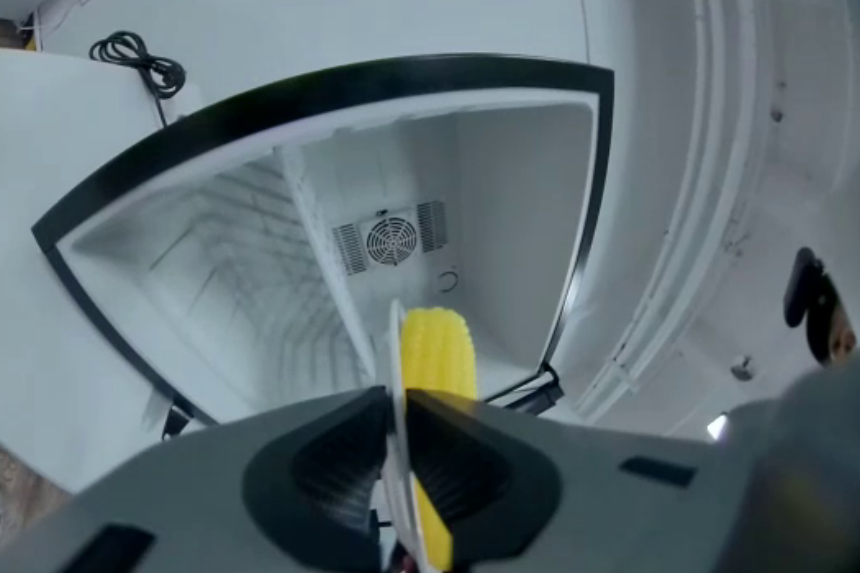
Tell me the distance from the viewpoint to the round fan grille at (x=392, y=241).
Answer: around 38.2 centimeters
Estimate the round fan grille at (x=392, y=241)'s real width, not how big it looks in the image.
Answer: around 8.1 centimeters
